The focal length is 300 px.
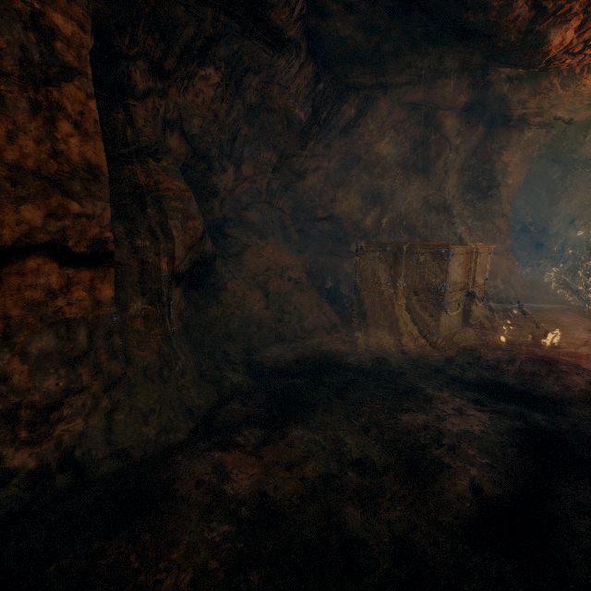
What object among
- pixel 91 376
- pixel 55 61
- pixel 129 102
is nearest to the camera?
pixel 55 61

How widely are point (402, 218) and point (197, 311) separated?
7565 mm

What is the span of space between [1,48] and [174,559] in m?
2.93

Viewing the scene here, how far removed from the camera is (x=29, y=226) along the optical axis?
5.68 ft

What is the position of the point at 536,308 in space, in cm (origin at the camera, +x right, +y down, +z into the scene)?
(642, 36, 788)

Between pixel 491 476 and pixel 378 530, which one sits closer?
pixel 378 530

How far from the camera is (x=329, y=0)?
4254mm

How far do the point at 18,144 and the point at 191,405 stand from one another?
2.33 meters

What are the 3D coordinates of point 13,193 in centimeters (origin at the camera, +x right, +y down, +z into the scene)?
(-158, -57, 166)

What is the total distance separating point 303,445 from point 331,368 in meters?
1.81

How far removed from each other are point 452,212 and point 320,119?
612cm

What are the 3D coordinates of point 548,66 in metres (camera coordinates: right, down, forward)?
(3.89, -3.52, 4.55)

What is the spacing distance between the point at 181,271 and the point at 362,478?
2.94 metres

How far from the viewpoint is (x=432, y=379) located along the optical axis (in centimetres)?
387

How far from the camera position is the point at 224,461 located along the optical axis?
2322 mm

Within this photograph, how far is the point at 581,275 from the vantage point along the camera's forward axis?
12.1m

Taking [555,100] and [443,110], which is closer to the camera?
[555,100]

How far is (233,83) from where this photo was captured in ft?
14.9

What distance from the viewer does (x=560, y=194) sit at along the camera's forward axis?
1337cm

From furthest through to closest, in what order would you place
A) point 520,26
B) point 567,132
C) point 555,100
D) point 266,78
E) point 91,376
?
point 567,132 → point 555,100 → point 266,78 → point 520,26 → point 91,376

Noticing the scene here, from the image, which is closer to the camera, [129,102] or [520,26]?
[129,102]

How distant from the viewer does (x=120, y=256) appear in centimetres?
291

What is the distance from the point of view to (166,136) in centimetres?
421
